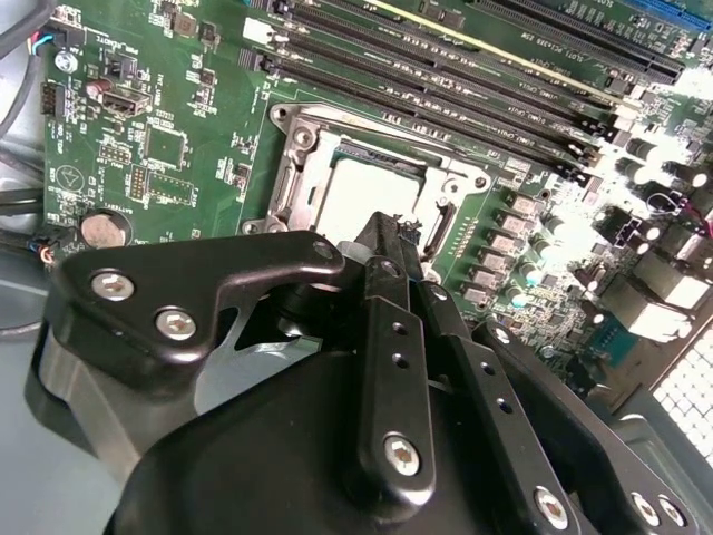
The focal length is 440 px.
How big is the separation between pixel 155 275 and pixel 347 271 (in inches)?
2.00

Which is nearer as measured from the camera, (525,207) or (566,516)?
(566,516)

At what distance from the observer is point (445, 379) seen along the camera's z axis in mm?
97

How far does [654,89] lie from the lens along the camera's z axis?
18.4cm

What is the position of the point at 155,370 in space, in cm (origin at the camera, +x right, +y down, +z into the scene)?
(-3.0, 1.6, 6.7)

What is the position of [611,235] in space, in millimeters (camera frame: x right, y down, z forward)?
(123, -14, 210)

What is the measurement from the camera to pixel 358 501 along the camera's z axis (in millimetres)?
62

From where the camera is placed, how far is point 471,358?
0.311 feet

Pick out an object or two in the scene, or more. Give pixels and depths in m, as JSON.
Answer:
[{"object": "cpu", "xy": [373, 190], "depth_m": 0.196}]

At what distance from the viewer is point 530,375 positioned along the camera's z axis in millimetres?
106

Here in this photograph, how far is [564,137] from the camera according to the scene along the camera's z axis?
189 millimetres

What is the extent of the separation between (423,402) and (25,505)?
0.146 m

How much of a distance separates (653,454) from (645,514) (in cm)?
15.3

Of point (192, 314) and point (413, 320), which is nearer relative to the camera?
point (192, 314)

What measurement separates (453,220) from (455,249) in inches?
0.76

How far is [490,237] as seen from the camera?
0.698 feet

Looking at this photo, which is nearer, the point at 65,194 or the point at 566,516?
the point at 566,516

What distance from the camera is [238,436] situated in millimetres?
65
